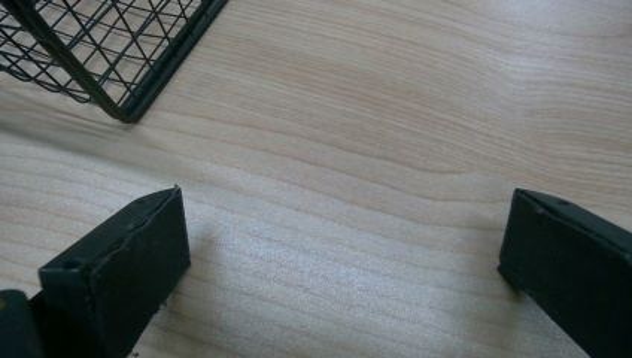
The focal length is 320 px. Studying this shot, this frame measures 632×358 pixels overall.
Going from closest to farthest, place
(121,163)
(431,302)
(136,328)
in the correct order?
(136,328), (431,302), (121,163)

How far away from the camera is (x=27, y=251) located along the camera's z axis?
3.87 inches

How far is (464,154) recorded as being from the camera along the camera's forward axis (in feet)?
0.369

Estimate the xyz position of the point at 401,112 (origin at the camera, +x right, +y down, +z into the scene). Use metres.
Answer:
(0.032, -0.025, 0.121)

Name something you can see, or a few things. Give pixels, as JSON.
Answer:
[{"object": "wire basket", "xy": [112, 45]}]

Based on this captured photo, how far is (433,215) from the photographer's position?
0.337 ft

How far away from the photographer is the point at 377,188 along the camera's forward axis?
0.107 m

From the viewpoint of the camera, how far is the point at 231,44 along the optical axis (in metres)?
0.137

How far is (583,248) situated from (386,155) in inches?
2.38

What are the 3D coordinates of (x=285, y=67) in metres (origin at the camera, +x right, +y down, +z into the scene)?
(-0.012, -0.045, 0.131)

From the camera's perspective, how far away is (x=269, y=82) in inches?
5.01

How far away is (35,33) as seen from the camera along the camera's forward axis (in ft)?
0.264

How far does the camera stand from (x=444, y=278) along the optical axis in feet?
0.309

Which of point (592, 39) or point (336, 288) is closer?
point (336, 288)

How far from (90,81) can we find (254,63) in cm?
5.8

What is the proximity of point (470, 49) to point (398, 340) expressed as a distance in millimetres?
117

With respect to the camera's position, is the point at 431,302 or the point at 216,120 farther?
the point at 216,120

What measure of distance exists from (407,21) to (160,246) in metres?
0.133
